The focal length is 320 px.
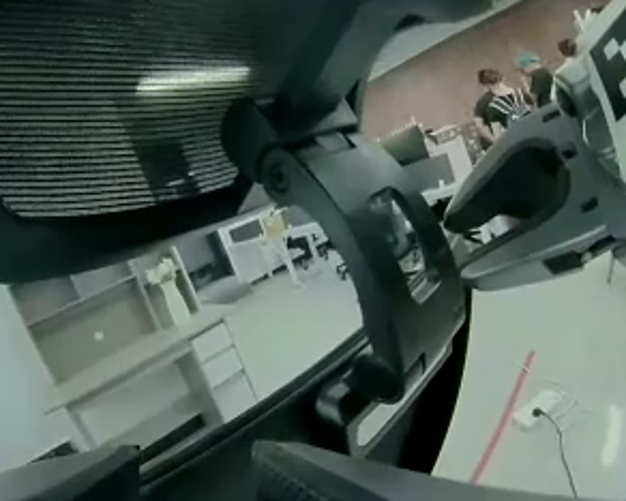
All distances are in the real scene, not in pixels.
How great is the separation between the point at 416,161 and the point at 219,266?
3626mm

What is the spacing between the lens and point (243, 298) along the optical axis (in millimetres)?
4620

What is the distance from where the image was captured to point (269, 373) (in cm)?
224.3

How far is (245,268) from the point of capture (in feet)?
17.452

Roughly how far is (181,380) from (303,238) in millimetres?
3356

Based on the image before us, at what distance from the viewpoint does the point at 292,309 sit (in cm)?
348.0

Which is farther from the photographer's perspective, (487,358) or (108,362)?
(487,358)

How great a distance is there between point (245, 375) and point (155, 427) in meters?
0.549

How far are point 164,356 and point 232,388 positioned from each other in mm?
431

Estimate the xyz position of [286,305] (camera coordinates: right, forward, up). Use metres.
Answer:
(-0.290, 3.686, -0.620)

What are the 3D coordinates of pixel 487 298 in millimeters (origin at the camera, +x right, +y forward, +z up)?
(1269, 2352, -314)

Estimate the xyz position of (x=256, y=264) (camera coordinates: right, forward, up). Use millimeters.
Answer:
(-945, 5460, -229)

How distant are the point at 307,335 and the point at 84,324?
182.2 centimetres

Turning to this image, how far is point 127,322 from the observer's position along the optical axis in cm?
149.7

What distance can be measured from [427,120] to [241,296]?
4138mm

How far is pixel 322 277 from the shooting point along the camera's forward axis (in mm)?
4327

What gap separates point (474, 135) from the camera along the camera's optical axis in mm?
2756

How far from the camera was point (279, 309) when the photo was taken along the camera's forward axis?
359.6 cm

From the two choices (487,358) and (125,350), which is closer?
(125,350)

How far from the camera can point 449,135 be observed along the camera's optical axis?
2.704 metres
